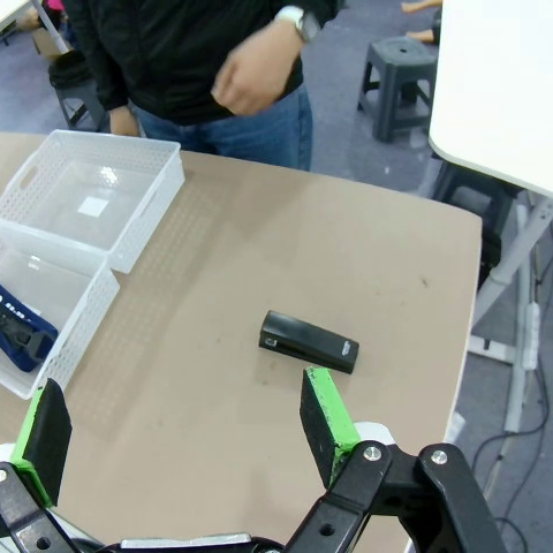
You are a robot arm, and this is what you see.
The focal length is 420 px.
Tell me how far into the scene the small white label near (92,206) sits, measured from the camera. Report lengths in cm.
~68.2 cm.
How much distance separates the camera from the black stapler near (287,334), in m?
~0.457 m.
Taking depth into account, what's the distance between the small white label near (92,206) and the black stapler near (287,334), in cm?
~41.5 cm.
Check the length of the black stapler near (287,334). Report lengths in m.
~0.113 m.
